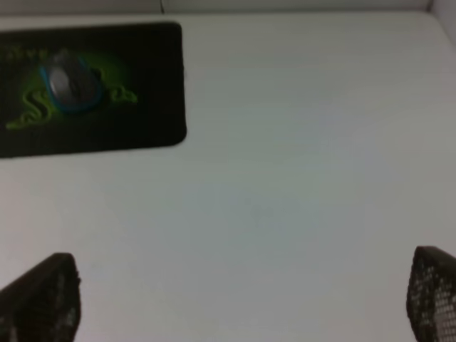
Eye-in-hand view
The distance from the camera to the mouse is 20 inches.
The mouse is approximately 2 inches in width.
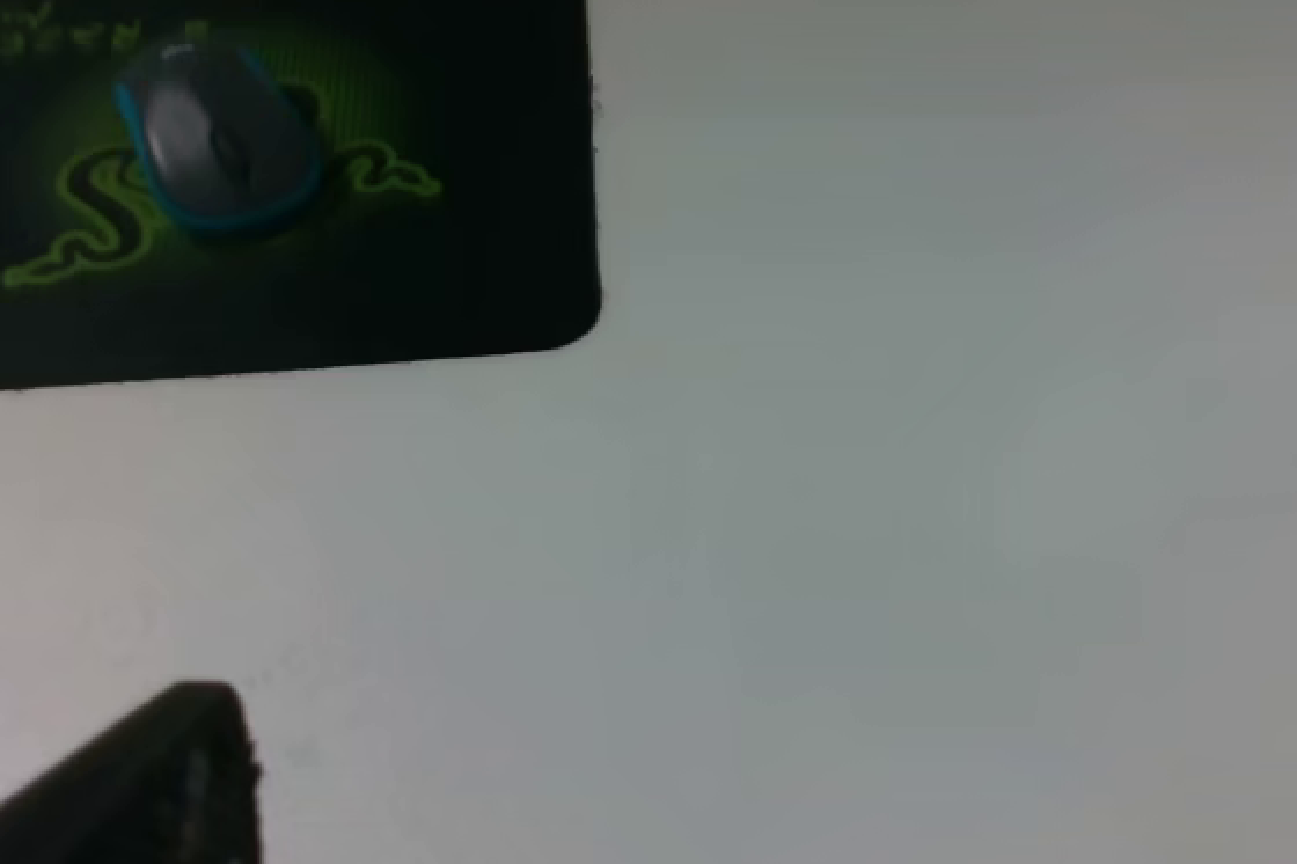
The distance from the camera to the mouse is 20 inches.
